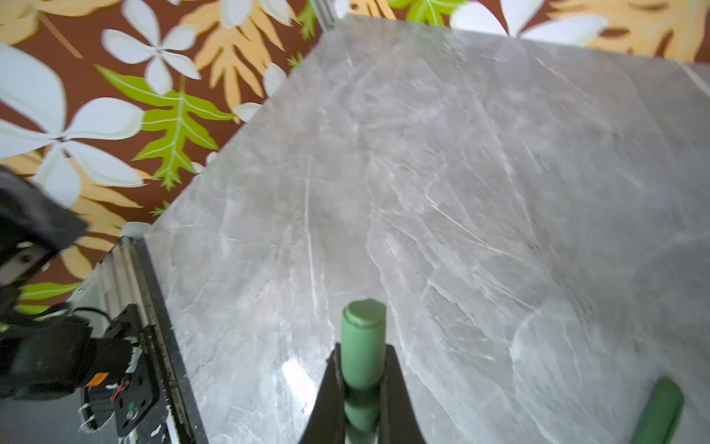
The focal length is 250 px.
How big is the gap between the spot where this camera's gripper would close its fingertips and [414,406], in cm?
21.1

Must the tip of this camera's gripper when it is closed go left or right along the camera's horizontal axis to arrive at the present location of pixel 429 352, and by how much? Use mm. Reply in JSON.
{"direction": "right", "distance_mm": 81}

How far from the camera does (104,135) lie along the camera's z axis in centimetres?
48.9

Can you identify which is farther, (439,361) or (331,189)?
(331,189)

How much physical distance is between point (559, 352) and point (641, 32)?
0.369 m

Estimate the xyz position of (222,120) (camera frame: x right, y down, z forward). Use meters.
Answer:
(-0.331, -0.236, 0.624)

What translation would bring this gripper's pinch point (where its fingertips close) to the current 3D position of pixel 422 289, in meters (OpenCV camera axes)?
(0.081, 0.026, 0.201)

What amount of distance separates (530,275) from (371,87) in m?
0.395

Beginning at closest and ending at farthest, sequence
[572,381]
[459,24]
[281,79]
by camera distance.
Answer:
[572,381] < [459,24] < [281,79]

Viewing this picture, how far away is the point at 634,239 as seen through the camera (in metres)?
0.241

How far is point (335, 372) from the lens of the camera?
78 mm

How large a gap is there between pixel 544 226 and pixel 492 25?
0.338 meters

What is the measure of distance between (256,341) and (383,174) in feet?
0.959

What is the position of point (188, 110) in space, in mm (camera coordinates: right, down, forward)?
(-376, -235, 565)

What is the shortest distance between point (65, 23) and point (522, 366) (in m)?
0.770

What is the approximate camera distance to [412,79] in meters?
0.444

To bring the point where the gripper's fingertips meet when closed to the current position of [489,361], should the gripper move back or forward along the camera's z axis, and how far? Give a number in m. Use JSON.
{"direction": "forward", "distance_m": 0.151}

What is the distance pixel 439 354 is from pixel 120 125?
2.238 feet

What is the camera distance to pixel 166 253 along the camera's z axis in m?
0.510

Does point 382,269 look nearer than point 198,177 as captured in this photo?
Yes

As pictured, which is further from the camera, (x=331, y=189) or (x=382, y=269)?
(x=331, y=189)

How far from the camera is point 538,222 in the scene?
0.278 meters

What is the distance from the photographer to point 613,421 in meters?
0.200

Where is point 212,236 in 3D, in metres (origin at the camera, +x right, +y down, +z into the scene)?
(-0.272, 0.028, 0.478)

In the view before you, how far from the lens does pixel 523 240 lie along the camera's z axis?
276 mm

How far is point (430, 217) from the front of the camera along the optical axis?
32.8cm

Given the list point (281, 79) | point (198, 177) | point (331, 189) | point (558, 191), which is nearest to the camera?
point (558, 191)
